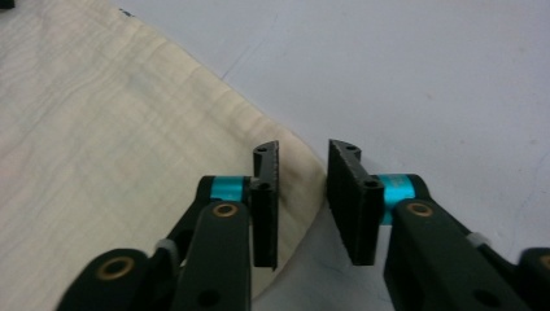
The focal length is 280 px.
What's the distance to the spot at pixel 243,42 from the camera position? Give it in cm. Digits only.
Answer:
15.1
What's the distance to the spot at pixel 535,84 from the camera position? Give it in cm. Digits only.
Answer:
11.2
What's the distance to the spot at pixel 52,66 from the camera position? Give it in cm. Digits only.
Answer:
17.4
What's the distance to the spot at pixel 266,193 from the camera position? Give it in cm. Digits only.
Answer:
7.0
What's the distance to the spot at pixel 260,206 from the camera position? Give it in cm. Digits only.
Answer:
7.1
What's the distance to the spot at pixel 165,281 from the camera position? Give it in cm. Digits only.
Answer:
6.1
